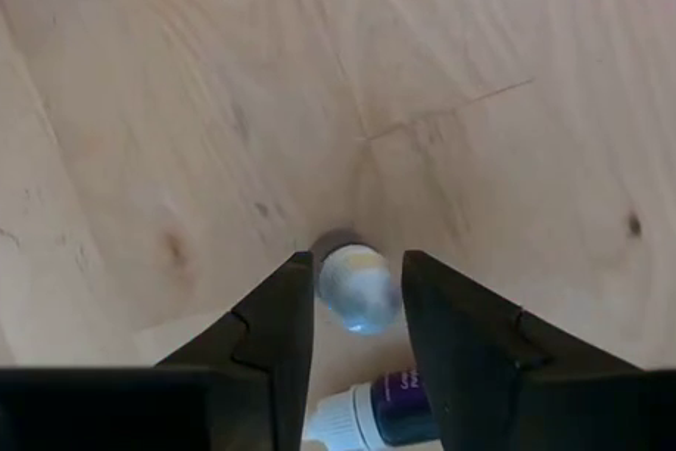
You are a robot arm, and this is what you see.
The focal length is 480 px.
Give the vertical distance between the gripper's pointing direction and the tiny white-capped bottle at 358,294 in the hand-mounted camera view. Reply in plain English.
Answer:
Go 11 millimeters down.
How far in the gripper's pointing direction does the tiny white-capped bottle at 358,294 lie beyond the fingertips? Reply in plain English.
Answer:
Roughly 7 millimeters ahead of the tips.
